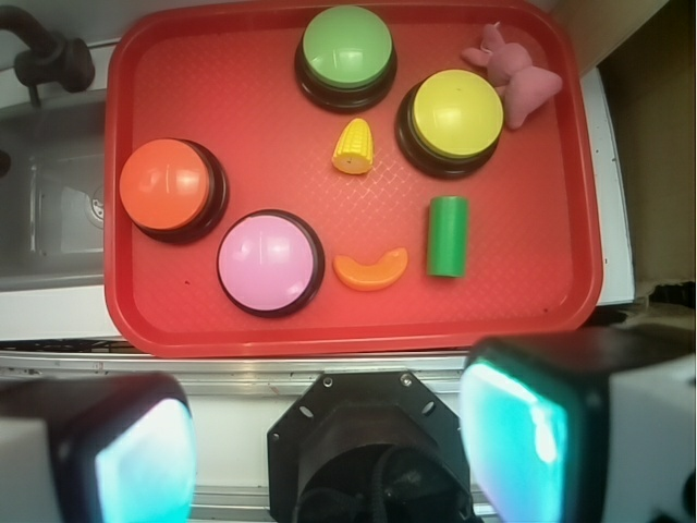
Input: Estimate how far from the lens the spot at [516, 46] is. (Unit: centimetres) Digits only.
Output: 27.5
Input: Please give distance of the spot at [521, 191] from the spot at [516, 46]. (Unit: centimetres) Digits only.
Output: 11.7
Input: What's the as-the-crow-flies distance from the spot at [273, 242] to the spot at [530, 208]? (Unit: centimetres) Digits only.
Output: 21.6
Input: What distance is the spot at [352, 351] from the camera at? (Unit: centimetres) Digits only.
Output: 28.1
